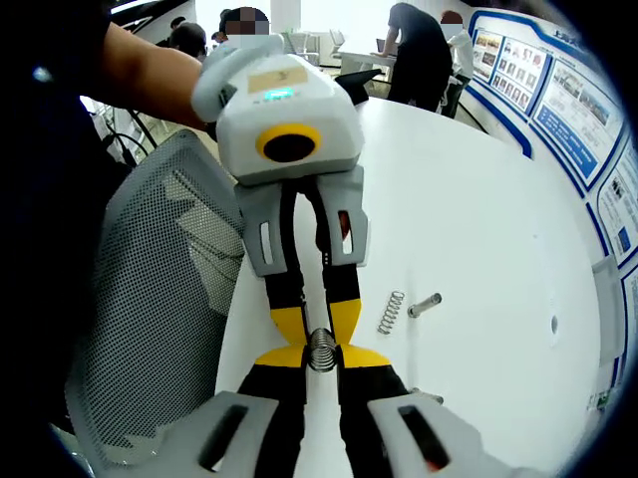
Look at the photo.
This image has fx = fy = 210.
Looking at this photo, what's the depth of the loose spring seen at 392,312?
232 mm

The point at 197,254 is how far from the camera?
227 mm

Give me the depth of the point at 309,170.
117 mm

